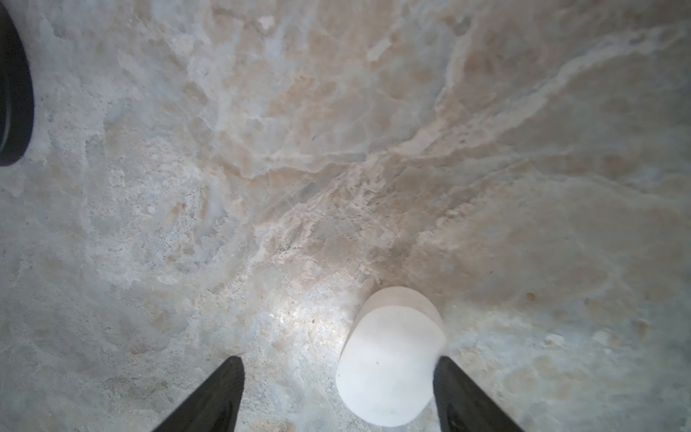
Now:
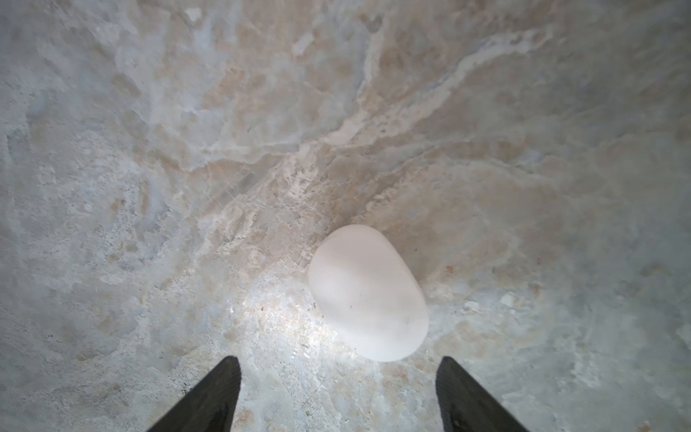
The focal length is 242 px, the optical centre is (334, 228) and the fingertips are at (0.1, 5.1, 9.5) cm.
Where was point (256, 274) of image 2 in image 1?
[310, 285]
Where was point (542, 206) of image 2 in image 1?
[657, 231]
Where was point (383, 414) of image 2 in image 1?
out of view
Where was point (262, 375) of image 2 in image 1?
[308, 389]
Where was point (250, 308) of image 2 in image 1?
[300, 319]
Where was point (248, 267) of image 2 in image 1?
[302, 278]
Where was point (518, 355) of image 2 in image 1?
[611, 401]
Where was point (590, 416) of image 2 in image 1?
out of view
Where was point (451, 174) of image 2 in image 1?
[541, 191]
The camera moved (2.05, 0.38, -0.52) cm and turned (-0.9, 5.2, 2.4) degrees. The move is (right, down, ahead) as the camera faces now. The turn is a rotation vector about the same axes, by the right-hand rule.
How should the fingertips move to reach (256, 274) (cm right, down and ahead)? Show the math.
Match in image 1: (310, 285)
Lens distortion: small
Corrected for the turn = (310, 285) rotated by (0.9, -5.2, -2.4) degrees = (290, 283)
Shift in x = 290 - 256 = 34 px
Pixels from centre = 290 - 334 = -44 px
Depth = (focal length × move right - pixels from centre × move ahead) / shift = (242 × 2.05 - (-44) × (-0.52)) / 34 = (496.1 - 22.88) / 34 = 473.22 / 34 = 13.9 cm
Right of the camera ≈ -4.5 cm
Down from the camera ≈ 2.4 cm
Offset = (right, down, depth) - fingertips = (-4.5, 2.4, 13.9) - (0.1, 5.1, 9.5) = (-4.6, -2.7, 4.4) cm
Would the fingertips close on that exact spot? no
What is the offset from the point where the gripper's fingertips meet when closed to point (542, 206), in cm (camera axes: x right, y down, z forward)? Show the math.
Match in image 1: (657, 231)
Lens distortion: small
Corrected for the turn = (657, 231) rotated by (0.9, -5.2, -2.4) degrees = (602, 215)
Shift in x = 602 - 542 = 60 px
Pixels from centre = 602 - 334 = 268 px
Depth = (focal length × move right - pixels from centre × move ahead) / shift = (242 × 2.05 - 268 × (-0.52)) / 60 = (496.1 - (-139.36)) / 60 = 635.46 / 60 = 10.6 cm
Right of the camera = (x - centre x) × depth / focal length = (542 - 334) × 10.6 / 242 = 9.1 cm
Down from the camera = (y - centre y) × depth / focal length = (206 - 228) × 10.6 / 242 = -1.0 cm
Offset = (right, down, depth) - fingertips = (9.1, -1.0, 10.6) - (0.1, 5.1, 9.5) = (9.0, -6.1, 1.1) cm
Would the fingertips close on that exact spot? no
